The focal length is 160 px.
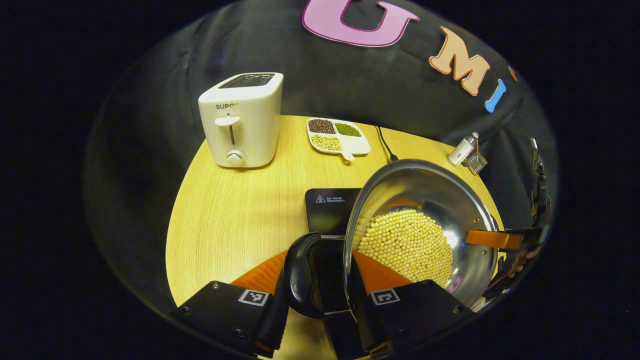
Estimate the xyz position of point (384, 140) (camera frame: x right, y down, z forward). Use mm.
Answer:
(195, -146, 440)

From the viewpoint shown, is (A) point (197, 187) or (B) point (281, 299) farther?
(A) point (197, 187)

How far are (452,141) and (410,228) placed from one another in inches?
27.38

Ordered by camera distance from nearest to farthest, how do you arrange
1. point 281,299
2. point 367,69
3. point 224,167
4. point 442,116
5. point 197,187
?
1. point 281,299
2. point 197,187
3. point 224,167
4. point 367,69
5. point 442,116

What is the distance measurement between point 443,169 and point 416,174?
0.163ft

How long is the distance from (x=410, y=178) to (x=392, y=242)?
0.10 meters

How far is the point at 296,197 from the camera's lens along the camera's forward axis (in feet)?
0.83

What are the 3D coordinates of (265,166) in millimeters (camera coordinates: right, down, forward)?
(-100, -33, 279)

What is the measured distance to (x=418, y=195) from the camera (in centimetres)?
20.3

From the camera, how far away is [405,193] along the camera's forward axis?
0.20 metres

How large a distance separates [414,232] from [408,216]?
0.093 feet

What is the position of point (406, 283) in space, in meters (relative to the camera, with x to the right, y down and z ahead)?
(0.052, 0.070, 0.067)

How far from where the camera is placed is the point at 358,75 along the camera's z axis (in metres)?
0.33

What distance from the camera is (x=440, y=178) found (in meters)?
0.18

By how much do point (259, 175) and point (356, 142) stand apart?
0.24m

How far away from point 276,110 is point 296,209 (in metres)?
0.19

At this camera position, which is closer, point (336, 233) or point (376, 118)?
point (336, 233)

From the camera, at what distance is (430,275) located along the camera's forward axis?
5.74 inches

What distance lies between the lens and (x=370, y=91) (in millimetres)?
379

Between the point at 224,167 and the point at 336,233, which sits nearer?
the point at 336,233

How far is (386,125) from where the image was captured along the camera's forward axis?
49.4cm

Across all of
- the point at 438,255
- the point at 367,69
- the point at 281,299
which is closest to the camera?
the point at 281,299

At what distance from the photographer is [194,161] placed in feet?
0.81
